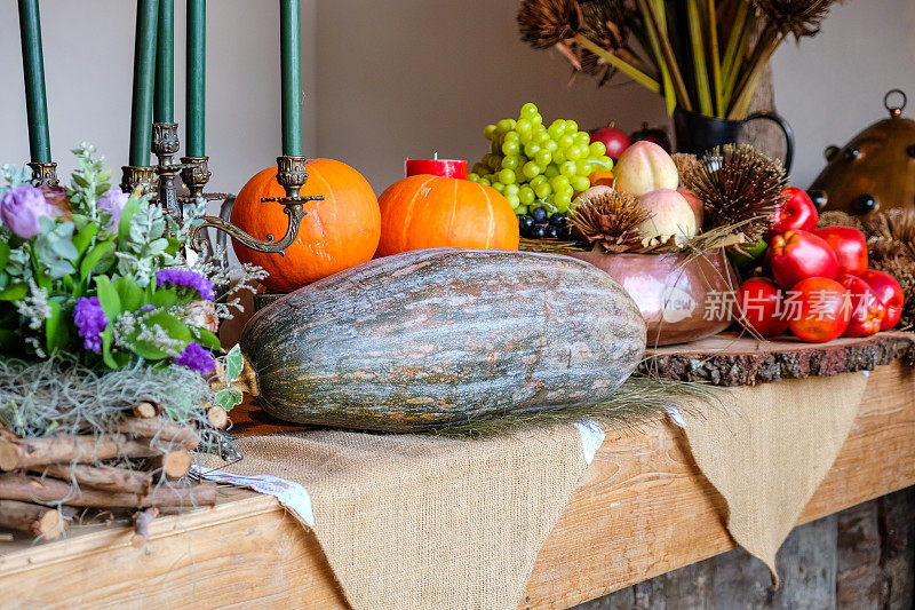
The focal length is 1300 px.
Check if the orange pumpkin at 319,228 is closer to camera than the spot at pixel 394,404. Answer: No.
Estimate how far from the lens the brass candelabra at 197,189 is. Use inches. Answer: 47.7 in.
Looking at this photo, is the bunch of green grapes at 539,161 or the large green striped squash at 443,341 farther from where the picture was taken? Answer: The bunch of green grapes.
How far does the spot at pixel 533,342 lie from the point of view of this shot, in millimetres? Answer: 1312 mm.
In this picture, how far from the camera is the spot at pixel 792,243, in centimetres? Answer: 170.3 cm.
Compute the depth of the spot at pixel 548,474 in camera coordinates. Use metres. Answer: 1.307 m.
